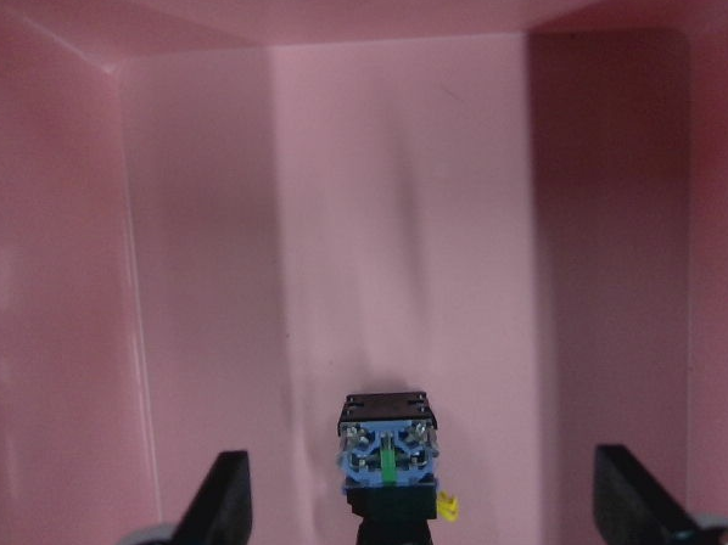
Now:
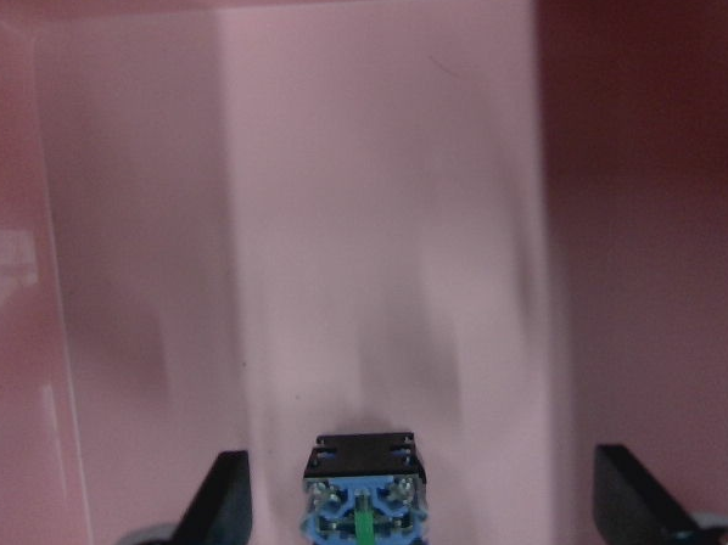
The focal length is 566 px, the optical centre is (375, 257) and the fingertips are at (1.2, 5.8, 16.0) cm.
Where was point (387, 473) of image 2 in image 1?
[407, 418]
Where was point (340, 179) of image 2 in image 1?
[366, 185]
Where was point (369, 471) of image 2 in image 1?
[392, 417]
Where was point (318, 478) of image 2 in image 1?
[351, 423]
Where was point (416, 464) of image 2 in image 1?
[430, 412]
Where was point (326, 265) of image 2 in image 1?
[355, 255]
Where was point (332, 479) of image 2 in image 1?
[363, 423]
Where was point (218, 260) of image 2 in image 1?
[266, 252]
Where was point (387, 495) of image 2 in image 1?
[406, 437]
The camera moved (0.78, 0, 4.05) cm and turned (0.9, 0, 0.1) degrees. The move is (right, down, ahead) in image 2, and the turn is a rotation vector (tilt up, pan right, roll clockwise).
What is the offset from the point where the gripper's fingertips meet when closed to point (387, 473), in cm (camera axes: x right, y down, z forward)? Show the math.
Same point in image 1: (407, 418)
Lens distortion: small
With the camera's turn undone = (407, 418) rotated by (-0.9, 0, -0.1) degrees = (407, 428)
Shift in y = 428 - 473 = -45 px
Pixels from centre = 428 - 257 = 171 px
Depth = (focal length * move down - pixels from centre * move ahead) / shift = (566 * 0 - 171 * 4.05) / (-45) = (0 - 692.55) / (-45) = -692.55 / (-45) = 15.4 cm
Right of the camera = (x - centre x) * depth / focal length = (387 - 375) * 15.4 / 566 = 0.3 cm
Down from the camera = (y - centre y) * depth / focal length = (473 - 257) * 15.4 / 566 = 5.9 cm
Offset = (right, down, depth) - fingertips = (0.3, 5.9, 15.4) - (1.2, 5.8, 16.0) = (-0.9, 0.1, -0.6) cm
Between the fingers? yes
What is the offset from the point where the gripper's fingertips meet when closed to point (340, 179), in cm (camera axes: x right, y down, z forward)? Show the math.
Same point in image 1: (366, 185)
Lens distortion: small
With the camera's turn undone = (366, 185) rotated by (-0.9, 0, -0.1) degrees = (366, 194)
Shift in x = 366 - 340 = 26 px
Pixels from centre = 366 - 375 = -9 px
Depth = (focal length * move right - pixels from centre * move ahead) / shift = (566 * 0.78 - (-9) * 4.05) / 26 = (441.48 - (-36.45)) / 26 = 477.93 / 26 = 18.4 cm
Right of the camera = (x - centre x) * depth / focal length = (340 - 375) * 18.4 / 566 = -1.1 cm
Down from the camera = (y - centre y) * depth / focal length = (179 - 257) * 18.4 / 566 = -2.5 cm
Offset = (right, down, depth) - fingertips = (-1.1, -2.5, 18.4) - (1.2, 5.8, 16.0) = (-2.3, -8.3, 2.4) cm
Between the fingers? no
